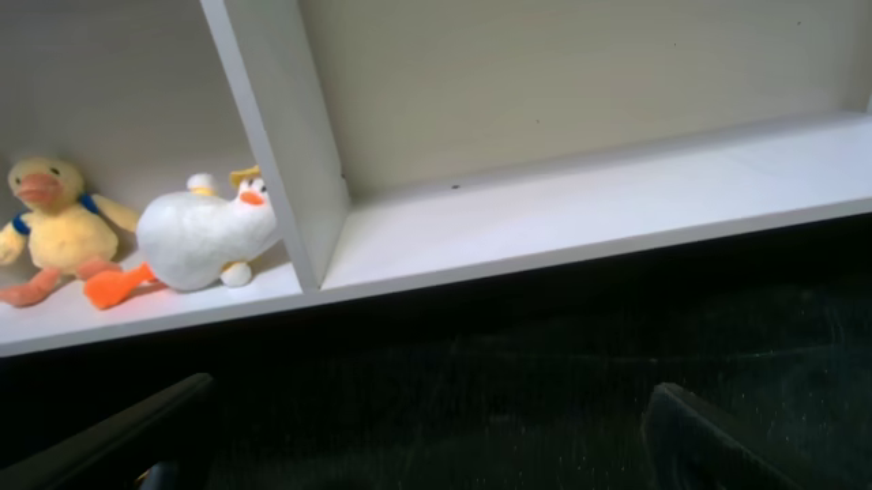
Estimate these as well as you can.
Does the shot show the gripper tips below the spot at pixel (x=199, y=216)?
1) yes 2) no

1) yes

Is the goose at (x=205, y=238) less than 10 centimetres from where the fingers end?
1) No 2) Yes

1) No

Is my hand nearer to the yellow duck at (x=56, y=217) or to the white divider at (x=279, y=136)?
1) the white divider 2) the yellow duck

1) the white divider

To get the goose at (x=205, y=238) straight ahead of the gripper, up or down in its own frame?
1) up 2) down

2) down

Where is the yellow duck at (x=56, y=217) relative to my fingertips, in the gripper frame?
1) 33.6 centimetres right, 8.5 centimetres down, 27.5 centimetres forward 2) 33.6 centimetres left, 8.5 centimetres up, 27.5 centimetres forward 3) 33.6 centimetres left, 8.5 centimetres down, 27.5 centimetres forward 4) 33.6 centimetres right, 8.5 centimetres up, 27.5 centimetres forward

3) 33.6 centimetres left, 8.5 centimetres down, 27.5 centimetres forward

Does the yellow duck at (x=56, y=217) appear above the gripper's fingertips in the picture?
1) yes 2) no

1) yes

